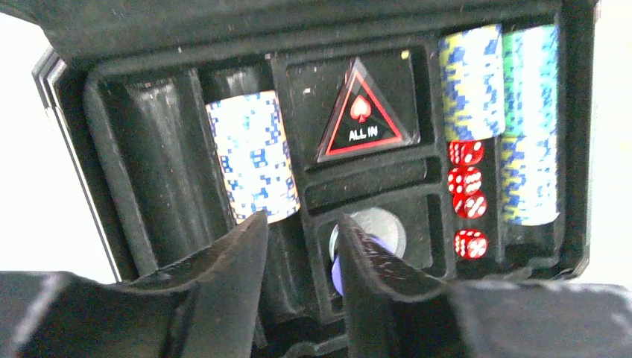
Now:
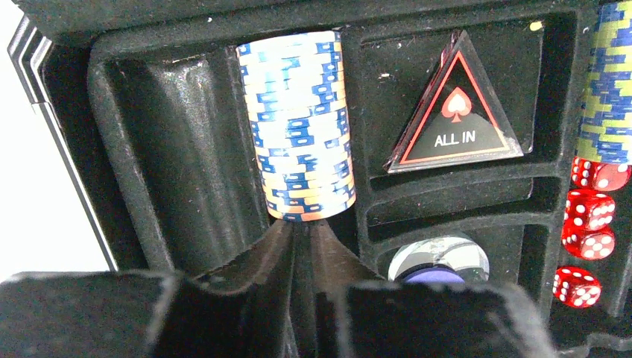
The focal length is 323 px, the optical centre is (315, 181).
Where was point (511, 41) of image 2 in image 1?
[390, 64]
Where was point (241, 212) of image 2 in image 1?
[204, 203]
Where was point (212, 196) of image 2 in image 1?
[179, 192]
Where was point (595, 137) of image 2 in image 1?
[453, 124]
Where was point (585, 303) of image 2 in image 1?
[478, 254]
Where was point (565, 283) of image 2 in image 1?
[462, 241]
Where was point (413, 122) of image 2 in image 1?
[331, 124]
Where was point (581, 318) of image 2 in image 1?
[478, 267]
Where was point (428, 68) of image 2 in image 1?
[337, 84]
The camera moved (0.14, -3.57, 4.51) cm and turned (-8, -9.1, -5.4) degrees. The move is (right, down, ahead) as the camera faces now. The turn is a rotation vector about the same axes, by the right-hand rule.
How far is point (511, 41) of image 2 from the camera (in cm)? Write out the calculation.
Match in image 1: (390, 64)
Lens distortion: small
With the camera's turn undone = (390, 64) rotated by (8, 9.1, 5.4) degrees = (468, 13)
Disparity in x = 468 − 511 = -43 px
Pixels from centre = 468 − 315 = 153 px
Depth = (focal length × move right − pixels from centre × move ahead) ÷ disparity = (323 × 0.14 − 153 × 4.51) ÷ (-43) = (45.22 − 690.03) ÷ (-43) = -644.81 ÷ (-43) = 15.0 cm
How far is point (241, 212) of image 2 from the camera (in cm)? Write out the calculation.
Match in image 1: (204, 203)
Lens distortion: small
With the camera's turn undone = (204, 203) rotated by (8, 9.1, 5.4) degrees = (259, 150)
Disparity in y = 150 − 212 = -62 px
Pixels from centre = 150 − 181 = -31 px
Depth = (focal length × move down − pixels from centre × move ahead) ÷ disparity = (323 × (-3.57) − (-31) × 4.51) ÷ (-62) = (-1153.11 − (-139.81)) ÷ (-62) = -1013.3 ÷ (-62) = 16.3 cm
